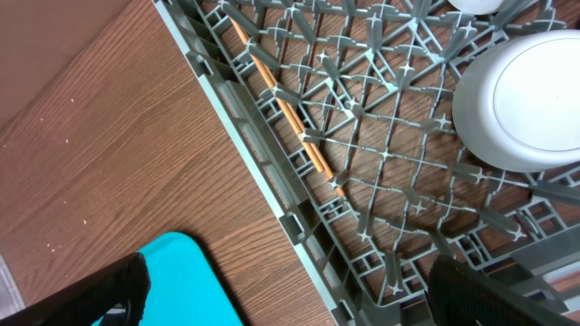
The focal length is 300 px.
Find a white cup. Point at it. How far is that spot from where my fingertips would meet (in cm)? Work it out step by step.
Where the fingertips would meet: at (286, 269), depth ≈ 9.5 cm
White cup: at (517, 98), depth ≈ 19.7 cm
Ahead = object depth - fingertip depth = 19.7 - 9.5 = 10.2 cm
Right of the fingertips ≈ 15.5 cm
Down from the fingertips ≈ -7.8 cm
Distance = √(ahead² + right² + down²) = √(10.2² + 15.5² + (-7.8)²) = 20.1 cm
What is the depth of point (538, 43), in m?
0.187
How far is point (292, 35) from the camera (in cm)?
35.3
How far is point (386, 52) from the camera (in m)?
0.325
